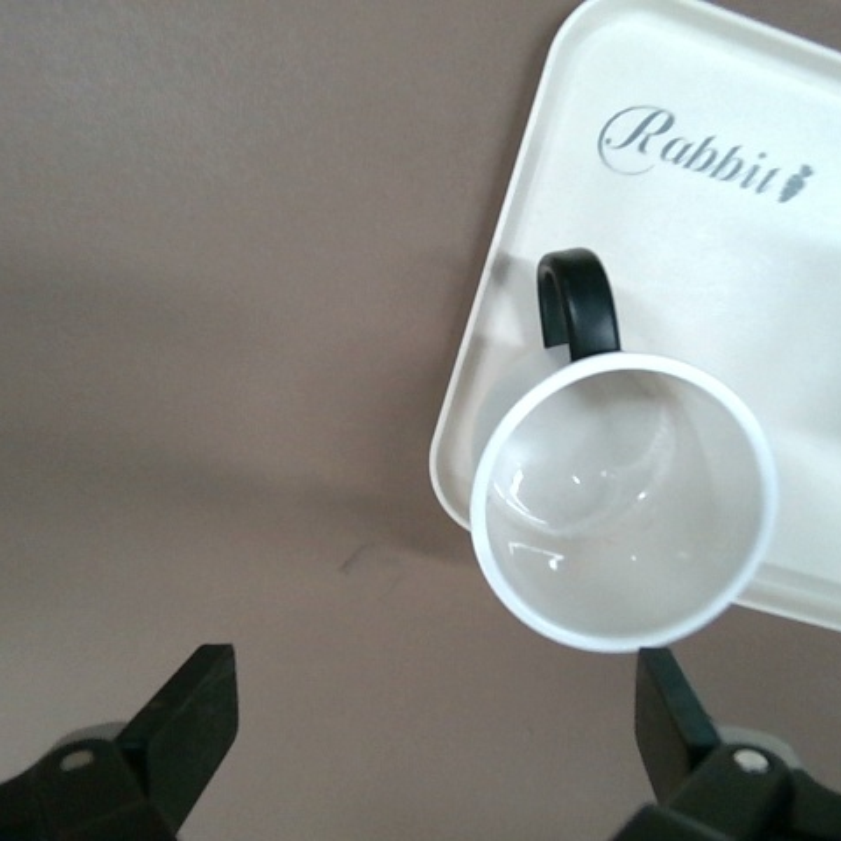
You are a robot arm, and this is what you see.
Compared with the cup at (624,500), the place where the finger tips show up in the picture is lower.
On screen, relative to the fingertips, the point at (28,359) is higher.
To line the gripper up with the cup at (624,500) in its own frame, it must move 2.0 cm up.
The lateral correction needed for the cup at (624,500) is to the right.
